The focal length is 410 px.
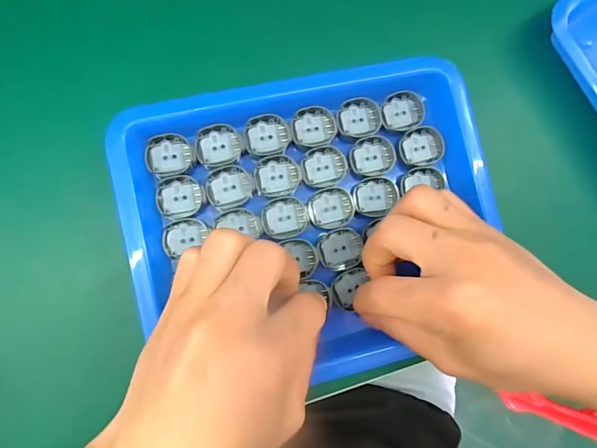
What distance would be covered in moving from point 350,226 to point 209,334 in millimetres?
119

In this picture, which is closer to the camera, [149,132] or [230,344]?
[230,344]

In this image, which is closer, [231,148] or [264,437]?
[264,437]

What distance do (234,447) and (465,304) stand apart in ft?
0.374

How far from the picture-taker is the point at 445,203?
208 mm

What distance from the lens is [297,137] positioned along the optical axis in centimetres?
25.8

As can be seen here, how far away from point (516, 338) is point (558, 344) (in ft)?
0.071

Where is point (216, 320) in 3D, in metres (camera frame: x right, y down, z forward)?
(-0.034, 0.040, 0.175)

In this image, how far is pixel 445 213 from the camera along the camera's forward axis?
0.206 m

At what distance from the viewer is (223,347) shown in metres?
0.171

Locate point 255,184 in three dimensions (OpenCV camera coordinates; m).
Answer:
(-0.026, -0.025, 0.256)

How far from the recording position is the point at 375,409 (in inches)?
15.23

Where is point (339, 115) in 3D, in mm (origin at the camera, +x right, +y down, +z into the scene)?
(26, -69, 262)

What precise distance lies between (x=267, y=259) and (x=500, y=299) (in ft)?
0.351

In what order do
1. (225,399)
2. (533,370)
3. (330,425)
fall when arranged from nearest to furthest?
(225,399), (533,370), (330,425)

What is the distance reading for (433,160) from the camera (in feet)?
0.869

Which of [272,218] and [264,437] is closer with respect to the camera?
[264,437]

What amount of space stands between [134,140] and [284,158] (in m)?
0.087

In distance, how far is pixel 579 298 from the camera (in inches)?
7.81

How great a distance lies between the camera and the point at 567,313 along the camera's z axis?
191 mm

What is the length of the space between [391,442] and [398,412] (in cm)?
3.2

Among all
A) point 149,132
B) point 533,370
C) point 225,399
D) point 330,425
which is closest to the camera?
point 225,399

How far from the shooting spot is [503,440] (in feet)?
3.434
